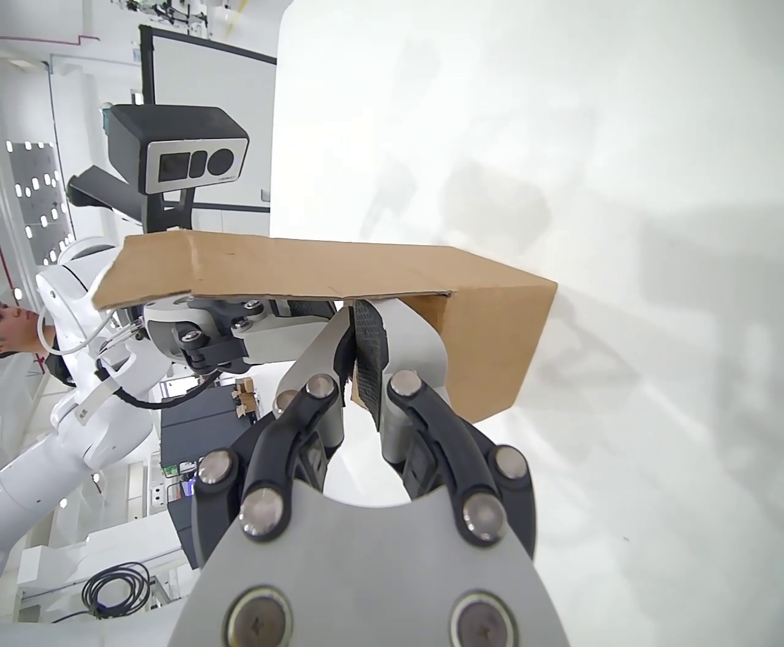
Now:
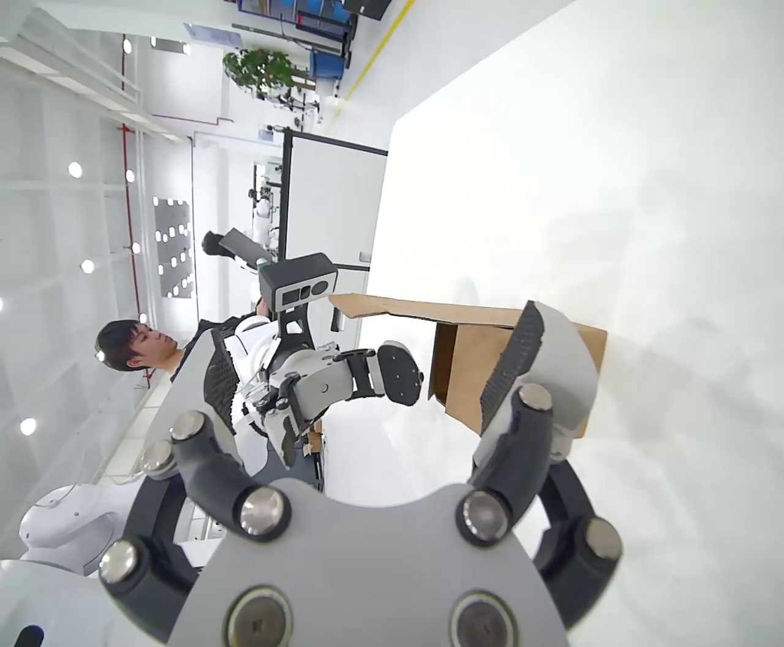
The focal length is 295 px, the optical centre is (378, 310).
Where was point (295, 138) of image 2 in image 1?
[156, 38]
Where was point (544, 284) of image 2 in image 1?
[464, 198]
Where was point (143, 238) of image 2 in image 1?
[1, 195]
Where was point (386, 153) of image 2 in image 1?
[274, 61]
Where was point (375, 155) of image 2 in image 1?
[262, 63]
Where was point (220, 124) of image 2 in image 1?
[82, 44]
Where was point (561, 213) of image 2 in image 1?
[484, 97]
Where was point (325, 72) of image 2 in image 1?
out of view
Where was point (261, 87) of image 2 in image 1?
out of view
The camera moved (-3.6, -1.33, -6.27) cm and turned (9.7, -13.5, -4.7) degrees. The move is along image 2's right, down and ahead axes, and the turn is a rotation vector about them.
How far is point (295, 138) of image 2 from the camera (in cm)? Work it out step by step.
In image 1: (156, 38)
Lens distortion: too large to triangulate
Depth: about 77.6 cm
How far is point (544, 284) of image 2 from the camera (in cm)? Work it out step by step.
In image 1: (464, 198)
Lens distortion: small
Corrected for the turn = (464, 198) rotated by (-9.7, 13.5, 4.7) degrees = (548, 254)
Parallax in y = 254 - 284 = -30 px
Pixels from centre = 254 - 310 = -56 px
Depth = (focal length * move down - pixels from centre * move ahead) / parallax = (295 * (-1.33) - (-56) * (-6.27)) / (-30) = (-392.35 - 351.12) / (-30) = -743.47 / (-30) = 24.8 cm
